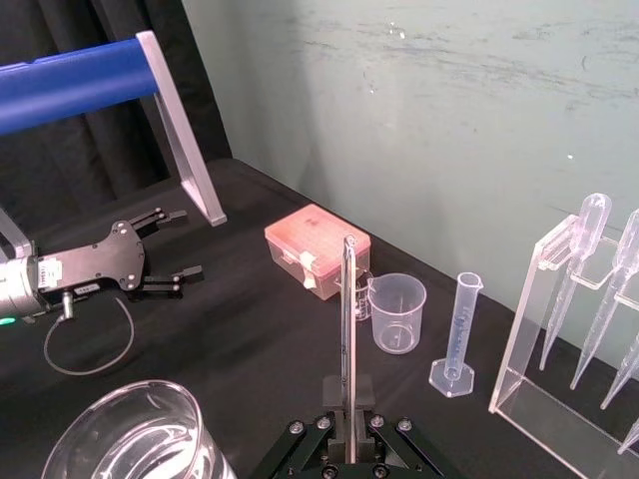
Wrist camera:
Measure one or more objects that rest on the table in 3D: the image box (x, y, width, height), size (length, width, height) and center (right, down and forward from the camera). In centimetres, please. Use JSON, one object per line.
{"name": "plastic graduated cylinder", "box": [429, 272, 54, 126], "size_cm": [3.9, 3.2, 13.0], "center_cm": [11.8, 8.4, 33.2]}
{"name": "clear plastic beaker", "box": [368, 273, 58, 81], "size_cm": [5.3, 5.2, 6.7], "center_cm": [8.0, 7.9, 39.9]}

